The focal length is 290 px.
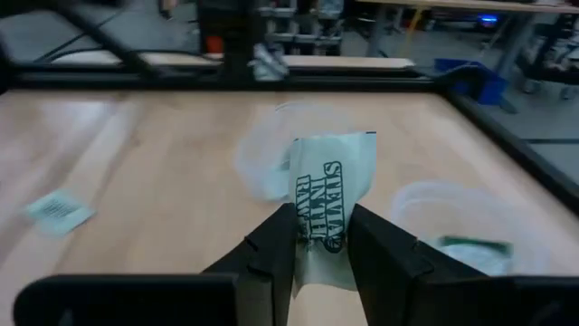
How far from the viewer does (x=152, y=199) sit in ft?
0.955

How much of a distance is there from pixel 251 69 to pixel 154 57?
0.211 m

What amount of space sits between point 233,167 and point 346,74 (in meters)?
0.316

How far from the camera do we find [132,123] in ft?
1.297

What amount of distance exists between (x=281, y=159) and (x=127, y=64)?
30.7 centimetres

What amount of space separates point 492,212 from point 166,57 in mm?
574

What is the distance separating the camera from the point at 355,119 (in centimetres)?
44.0

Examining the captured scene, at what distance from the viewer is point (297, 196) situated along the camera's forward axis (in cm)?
9.9

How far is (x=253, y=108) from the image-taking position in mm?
450

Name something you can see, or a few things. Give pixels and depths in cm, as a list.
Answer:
- white Stevia sachet (327,182): 9.8 cm

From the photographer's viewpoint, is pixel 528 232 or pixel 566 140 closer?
pixel 528 232

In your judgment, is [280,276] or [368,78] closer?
[280,276]

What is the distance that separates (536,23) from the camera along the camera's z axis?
2.579 m

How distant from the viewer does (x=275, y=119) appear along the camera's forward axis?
0.425m

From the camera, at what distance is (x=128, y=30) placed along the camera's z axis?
293.0 cm

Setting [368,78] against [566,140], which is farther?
[566,140]

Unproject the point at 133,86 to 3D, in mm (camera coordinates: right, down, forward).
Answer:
(-253, -126, 470)

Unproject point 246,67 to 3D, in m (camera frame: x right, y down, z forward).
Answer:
(-0.072, -0.159, 0.478)
